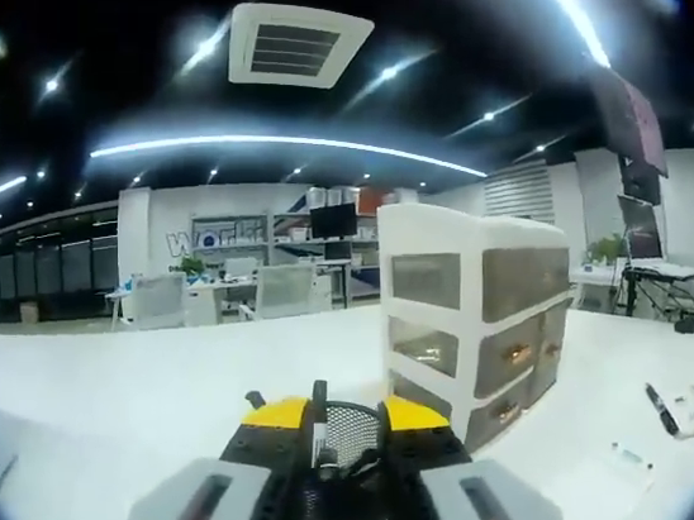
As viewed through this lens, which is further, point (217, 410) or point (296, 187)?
point (296, 187)

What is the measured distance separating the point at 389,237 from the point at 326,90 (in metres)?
2.946

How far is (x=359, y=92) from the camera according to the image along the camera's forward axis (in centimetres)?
262.2

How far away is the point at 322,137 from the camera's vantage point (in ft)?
11.992

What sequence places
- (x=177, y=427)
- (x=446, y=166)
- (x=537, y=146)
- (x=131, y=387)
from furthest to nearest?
(x=446, y=166), (x=537, y=146), (x=131, y=387), (x=177, y=427)

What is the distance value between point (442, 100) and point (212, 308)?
3.434 metres

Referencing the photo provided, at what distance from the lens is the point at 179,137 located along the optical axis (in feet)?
9.499

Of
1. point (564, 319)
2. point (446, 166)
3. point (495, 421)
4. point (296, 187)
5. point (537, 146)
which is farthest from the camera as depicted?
point (296, 187)

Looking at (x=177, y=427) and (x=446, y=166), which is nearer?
(x=177, y=427)

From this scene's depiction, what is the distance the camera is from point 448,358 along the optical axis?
0.209 meters

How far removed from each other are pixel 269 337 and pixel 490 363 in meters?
0.591

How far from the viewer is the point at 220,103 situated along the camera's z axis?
244.8 cm

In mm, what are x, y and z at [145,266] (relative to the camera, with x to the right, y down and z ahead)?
(-3674, 70, 3853)

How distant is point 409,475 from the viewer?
0.051 meters

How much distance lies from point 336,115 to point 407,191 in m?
3.289

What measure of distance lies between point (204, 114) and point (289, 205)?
2885 millimetres

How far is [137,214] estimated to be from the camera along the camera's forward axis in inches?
149.72

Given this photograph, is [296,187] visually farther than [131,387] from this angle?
Yes

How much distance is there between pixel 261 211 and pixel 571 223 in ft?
19.386

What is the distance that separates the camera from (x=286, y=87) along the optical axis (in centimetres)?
241.7

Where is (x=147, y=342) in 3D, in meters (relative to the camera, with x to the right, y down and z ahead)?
(-0.566, 0.226, 0.576)

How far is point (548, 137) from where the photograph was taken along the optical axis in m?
3.122

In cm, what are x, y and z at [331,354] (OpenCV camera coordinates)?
(-3.3, 19.7, 53.0)
